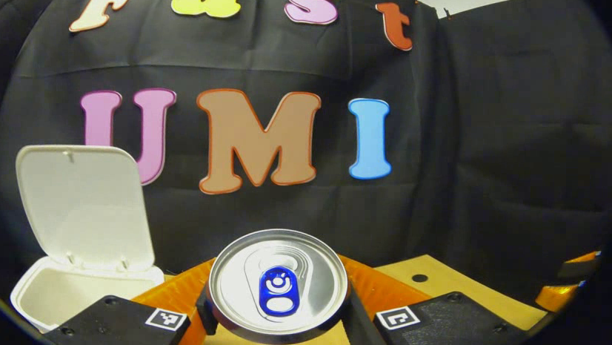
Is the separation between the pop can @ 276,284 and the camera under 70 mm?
no

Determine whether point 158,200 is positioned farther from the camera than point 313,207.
no

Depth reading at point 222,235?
640 mm

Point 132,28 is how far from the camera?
439 mm

